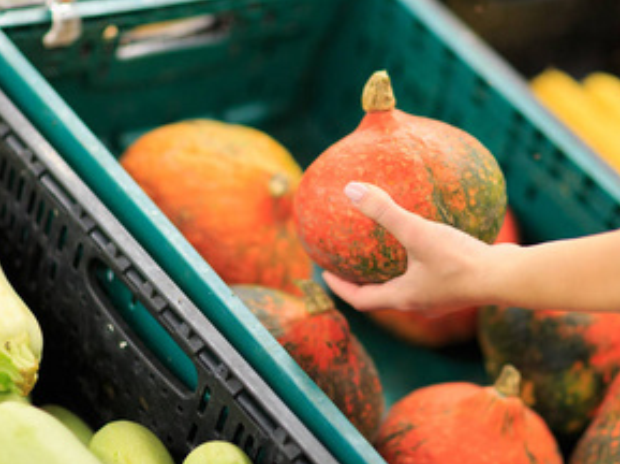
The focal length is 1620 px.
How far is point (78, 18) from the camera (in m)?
1.27
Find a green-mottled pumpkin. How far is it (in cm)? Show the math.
Location: (408, 179)
Endpoints: (297, 226), (488, 151)
Span in pixels = √((488 − 297)² + (226 − 151)²) = 205 px
Physical span ≈ 13.2 cm
Depth = focal length × physical span / span in pixels = 1620 × 13.2 / 205 = 104.3 cm
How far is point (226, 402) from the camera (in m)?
1.02
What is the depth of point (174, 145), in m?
1.25
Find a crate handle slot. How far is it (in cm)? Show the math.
Location: (144, 323)
Endpoints: (91, 258), (194, 396)
Span in pixels = √((194 − 91)² + (396 − 258)²) = 172 px
Physical span ≈ 11.5 cm
Depth = focal length × physical span / span in pixels = 1620 × 11.5 / 172 = 108.3 cm
